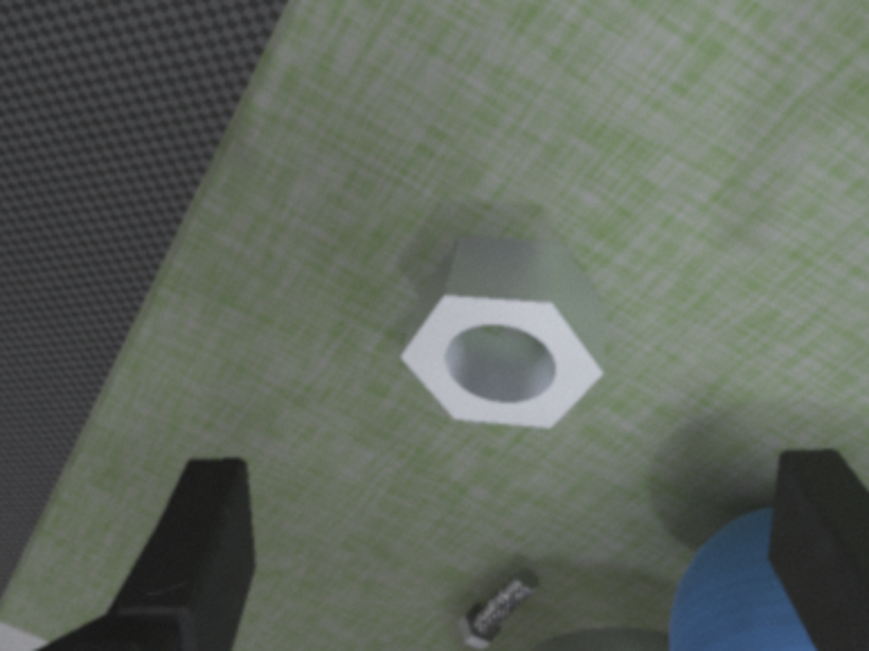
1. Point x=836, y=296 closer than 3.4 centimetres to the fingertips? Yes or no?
No
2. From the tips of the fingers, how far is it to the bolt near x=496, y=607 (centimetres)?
12 centimetres
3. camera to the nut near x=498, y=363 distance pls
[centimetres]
18 centimetres
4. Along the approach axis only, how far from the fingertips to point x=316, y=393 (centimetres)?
7 centimetres
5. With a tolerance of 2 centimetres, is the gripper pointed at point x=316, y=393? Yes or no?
No
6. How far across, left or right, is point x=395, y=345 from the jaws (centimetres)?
2 centimetres left
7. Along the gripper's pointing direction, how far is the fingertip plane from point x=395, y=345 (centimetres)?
6 centimetres
